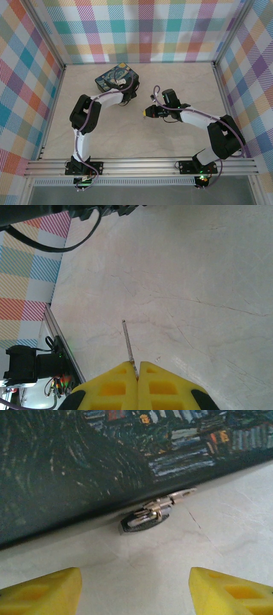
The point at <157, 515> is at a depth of 8.4 centimetres.
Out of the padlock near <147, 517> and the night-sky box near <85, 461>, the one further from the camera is the padlock.
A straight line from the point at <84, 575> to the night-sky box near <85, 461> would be 9.9 centimetres long.
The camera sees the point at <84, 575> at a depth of 12.6 centimetres.
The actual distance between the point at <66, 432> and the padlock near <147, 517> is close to 5.0 centimetres.
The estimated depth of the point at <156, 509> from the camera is 7.7 centimetres.
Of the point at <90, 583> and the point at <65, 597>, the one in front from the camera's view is the point at <65, 597>.
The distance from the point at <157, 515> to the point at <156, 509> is 0.8 centimetres.
